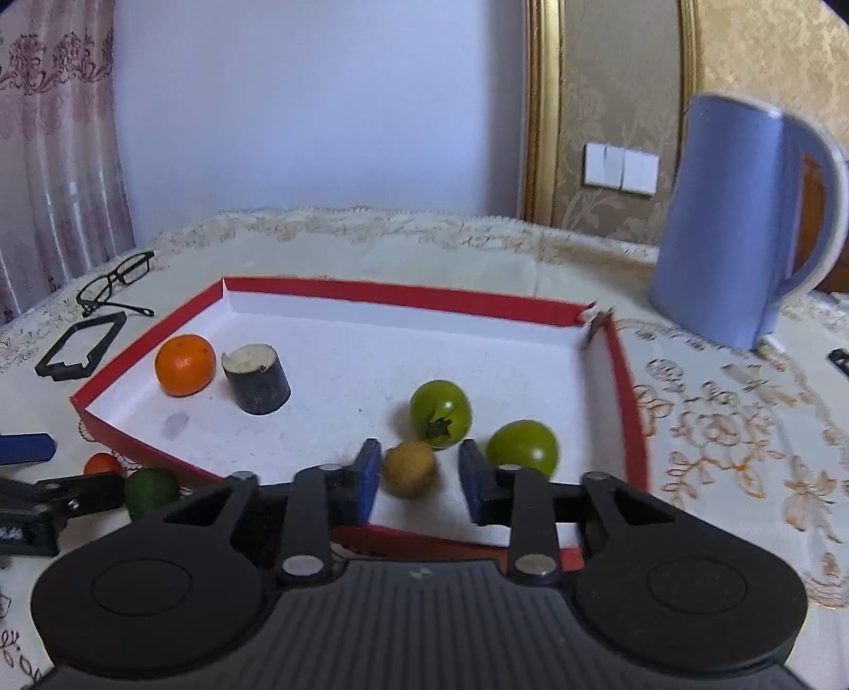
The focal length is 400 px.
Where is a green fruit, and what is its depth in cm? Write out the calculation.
Pixel: (440, 411)
Endpoints: (425, 383), (454, 443)
Size in pixels = √((454 - 425)² + (443 - 383)²) = 67 px
True size ≈ 3.3 cm
Distance = focal length × true size / size in pixels = 400 × 3.3 / 67 = 19.7 cm
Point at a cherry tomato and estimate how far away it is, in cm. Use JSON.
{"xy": [98, 463], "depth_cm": 15.3}
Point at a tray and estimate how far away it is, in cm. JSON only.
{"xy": [355, 348], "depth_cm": 27.7}
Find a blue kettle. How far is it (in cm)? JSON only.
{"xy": [723, 274], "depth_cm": 26.5}
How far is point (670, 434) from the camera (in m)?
0.202
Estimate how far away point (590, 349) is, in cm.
25.8
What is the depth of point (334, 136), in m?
0.835
